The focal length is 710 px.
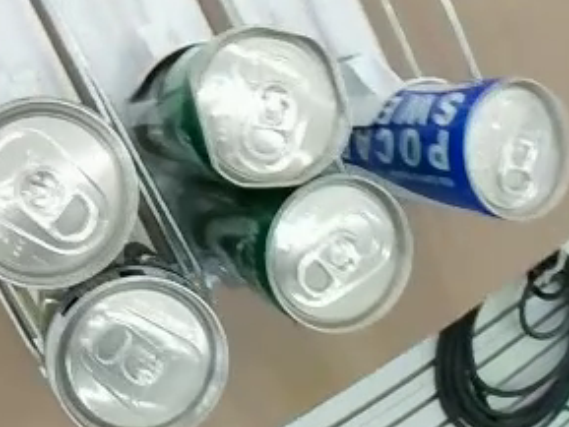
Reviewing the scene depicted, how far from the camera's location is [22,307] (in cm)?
32.8

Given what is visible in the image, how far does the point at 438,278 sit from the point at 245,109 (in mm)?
234

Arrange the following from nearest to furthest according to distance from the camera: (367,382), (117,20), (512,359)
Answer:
(117,20), (367,382), (512,359)

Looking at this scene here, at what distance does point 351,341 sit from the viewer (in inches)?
15.68

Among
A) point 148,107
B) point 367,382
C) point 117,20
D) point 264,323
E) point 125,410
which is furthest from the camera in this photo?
point 367,382

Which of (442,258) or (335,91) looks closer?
(335,91)

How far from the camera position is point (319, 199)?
0.226 metres

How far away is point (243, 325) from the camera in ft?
1.226

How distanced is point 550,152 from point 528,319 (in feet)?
1.303

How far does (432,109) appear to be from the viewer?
0.883 ft

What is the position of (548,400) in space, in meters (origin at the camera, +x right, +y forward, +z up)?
(0.254, 0.632, -0.171)

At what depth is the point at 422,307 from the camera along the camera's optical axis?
411mm

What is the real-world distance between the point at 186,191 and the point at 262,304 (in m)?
0.091

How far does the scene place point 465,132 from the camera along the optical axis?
245mm

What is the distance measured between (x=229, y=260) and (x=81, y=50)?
0.420 ft

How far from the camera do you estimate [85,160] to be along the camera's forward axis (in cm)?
19.3

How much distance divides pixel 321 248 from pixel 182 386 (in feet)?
0.201

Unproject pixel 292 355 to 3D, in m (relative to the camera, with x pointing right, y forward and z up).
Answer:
(0.005, 0.385, -0.077)

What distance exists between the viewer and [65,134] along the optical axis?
191mm

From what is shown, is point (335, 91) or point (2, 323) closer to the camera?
point (335, 91)

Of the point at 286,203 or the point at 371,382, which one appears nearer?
the point at 286,203

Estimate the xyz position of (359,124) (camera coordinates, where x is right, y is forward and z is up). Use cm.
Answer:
(3.4, 31.9, 4.0)

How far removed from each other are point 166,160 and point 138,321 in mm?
103
